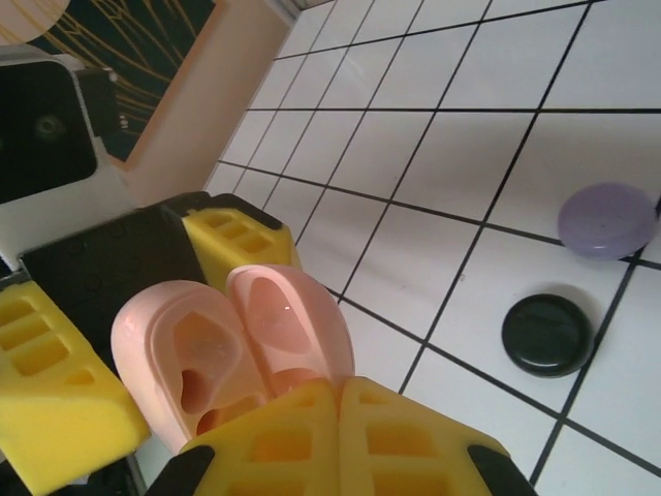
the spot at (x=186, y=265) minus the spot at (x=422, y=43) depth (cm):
-28.5
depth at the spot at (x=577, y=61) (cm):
30.9
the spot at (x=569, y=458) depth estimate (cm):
21.9
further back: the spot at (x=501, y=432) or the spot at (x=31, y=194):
spot at (x=501, y=432)
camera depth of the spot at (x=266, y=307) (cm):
8.5
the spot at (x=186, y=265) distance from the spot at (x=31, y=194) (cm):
5.6
